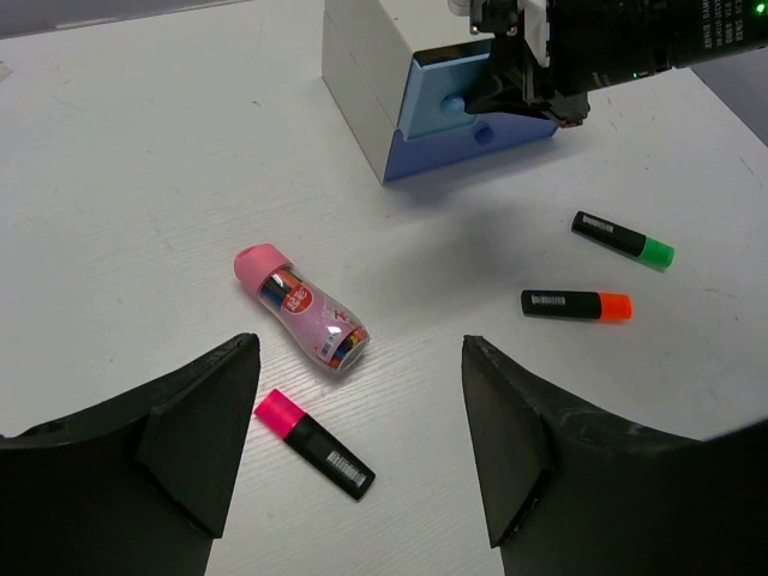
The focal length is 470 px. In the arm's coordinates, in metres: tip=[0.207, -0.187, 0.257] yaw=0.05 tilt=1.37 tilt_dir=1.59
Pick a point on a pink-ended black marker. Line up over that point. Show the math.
Pink-ended black marker: at (315, 445)
Spot straight below the gripper: (317, 456)
Gap right in the image ≈ -0.003 m
Gap up in the image ≈ 0.008 m
Image right, in the arm's axes = (cos(yaw), sin(yaw)) = (cos(0.05), sin(0.05)) = (0.999, 0.050)
Image up, in the arm's axes = (-sin(yaw), cos(yaw)) = (-0.050, 0.999)
Move = gap right × image right + gap up × image up = -0.003 × (0.999, 0.050) + 0.008 × (-0.050, 0.999) = (-0.003, 0.008) m
Goal = tip + move = (0.207, -0.187) + (-0.003, 0.008) = (0.204, -0.179) m
Length of the move = √((-0.003)² + 0.008²) = 0.009 m
Lined up to begin with (within 0.02 m)? 0.009 < 0.02, so yes
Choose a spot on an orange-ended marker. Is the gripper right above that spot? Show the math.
Orange-ended marker: at (576, 306)
Spot straight below the gripper: (317, 456)
Gap right in the image ≈ 0.232 m
Gap up in the image ≈ 0.141 m
Image right, in the arm's axes = (cos(yaw), sin(yaw)) = (cos(0.05), sin(0.05)) = (0.999, 0.050)
Image up, in the arm's axes = (-sin(yaw), cos(yaw)) = (-0.050, 0.999)
Move = gap right × image right + gap up × image up = 0.232 × (0.999, 0.050) + 0.141 × (-0.050, 0.999) = (0.225, 0.152) m
Goal = tip + move = (0.207, -0.187) + (0.225, 0.152) = (0.432, -0.035) m
Length of the move = √(0.225² + 0.152²) = 0.272 m
Lined up (within 0.02 m)? 0.272 ≥ 0.02, so no
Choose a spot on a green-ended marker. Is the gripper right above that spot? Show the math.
Green-ended marker: at (623, 238)
Spot straight below the gripper: (317, 456)
Gap right in the image ≈ 0.299 m
Gap up in the image ≈ 0.222 m
Image right, in the arm's axes = (cos(yaw), sin(yaw)) = (cos(0.05), sin(0.05)) = (0.999, 0.050)
Image up, in the arm's axes = (-sin(yaw), cos(yaw)) = (-0.050, 0.999)
Move = gap right × image right + gap up × image up = 0.299 × (0.999, 0.050) + 0.222 × (-0.050, 0.999) = (0.288, 0.237) m
Goal = tip + move = (0.207, -0.187) + (0.288, 0.237) = (0.495, 0.050) m
Length of the move = √(0.288² + 0.237²) = 0.373 m
Lined up (within 0.02 m)? 0.373 ≥ 0.02, so no
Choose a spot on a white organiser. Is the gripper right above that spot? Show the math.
White organiser: at (361, 61)
Spot straight below the gripper: (317, 456)
Gap right in the image ≈ 0.014 m
Gap up in the image ≈ 0.336 m
Image right, in the arm's axes = (cos(yaw), sin(yaw)) = (cos(0.05), sin(0.05)) = (0.999, 0.050)
Image up, in the arm's axes = (-sin(yaw), cos(yaw)) = (-0.050, 0.999)
Move = gap right × image right + gap up × image up = 0.014 × (0.999, 0.050) + 0.336 × (-0.050, 0.999) = (-0.003, 0.336) m
Goal = tip + move = (0.207, -0.187) + (-0.003, 0.336) = (0.204, 0.149) m
Length of the move = √((-0.003)² + 0.336²) = 0.336 m
Lined up (within 0.02 m)? 0.336 ≥ 0.02, so no
